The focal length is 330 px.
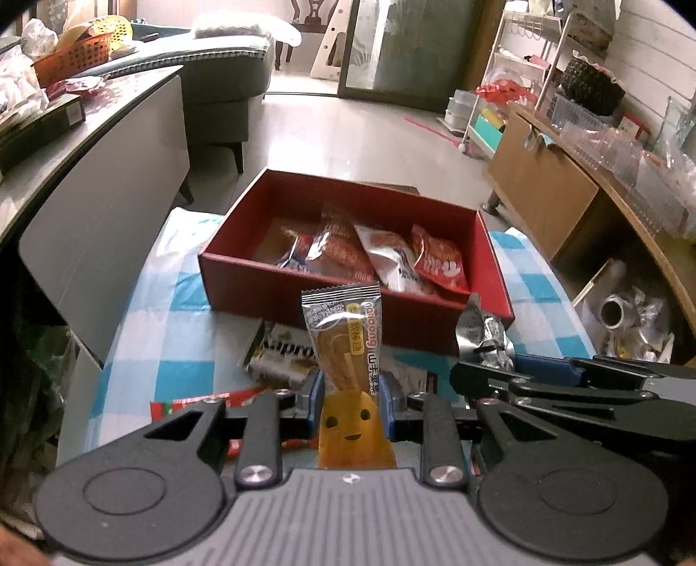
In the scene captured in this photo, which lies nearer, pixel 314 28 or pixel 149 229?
pixel 149 229

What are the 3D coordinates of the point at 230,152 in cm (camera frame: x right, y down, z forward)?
(-42.7, -53.7, 100.9)

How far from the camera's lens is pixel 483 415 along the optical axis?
0.282ft

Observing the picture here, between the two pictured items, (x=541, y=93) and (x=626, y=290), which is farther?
(x=541, y=93)

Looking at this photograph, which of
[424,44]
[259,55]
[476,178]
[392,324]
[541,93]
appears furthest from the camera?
[424,44]

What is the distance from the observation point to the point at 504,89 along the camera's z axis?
2.840 feet

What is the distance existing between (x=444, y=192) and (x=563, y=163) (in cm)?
48.2

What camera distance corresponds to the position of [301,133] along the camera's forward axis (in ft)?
3.867

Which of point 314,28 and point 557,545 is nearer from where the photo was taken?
point 557,545

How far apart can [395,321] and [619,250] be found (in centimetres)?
74.0

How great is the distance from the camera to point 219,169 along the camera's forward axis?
3.049ft

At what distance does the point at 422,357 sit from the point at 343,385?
0.175 metres

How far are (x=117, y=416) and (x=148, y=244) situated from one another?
0.423 m

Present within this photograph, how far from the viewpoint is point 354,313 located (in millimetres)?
160

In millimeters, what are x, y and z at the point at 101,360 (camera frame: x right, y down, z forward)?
(-357, 83, 359)

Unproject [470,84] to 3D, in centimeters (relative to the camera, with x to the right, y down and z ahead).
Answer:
(66.9, -121.9, 141.9)

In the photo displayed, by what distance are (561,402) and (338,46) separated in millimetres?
2294

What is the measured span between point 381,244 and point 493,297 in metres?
0.139

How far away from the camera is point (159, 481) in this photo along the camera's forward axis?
0.165 ft

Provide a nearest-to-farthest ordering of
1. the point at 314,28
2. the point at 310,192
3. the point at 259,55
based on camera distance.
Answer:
the point at 310,192, the point at 259,55, the point at 314,28

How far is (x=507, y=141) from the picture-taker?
2.587 feet

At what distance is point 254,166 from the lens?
968 mm

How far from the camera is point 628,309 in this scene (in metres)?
0.460
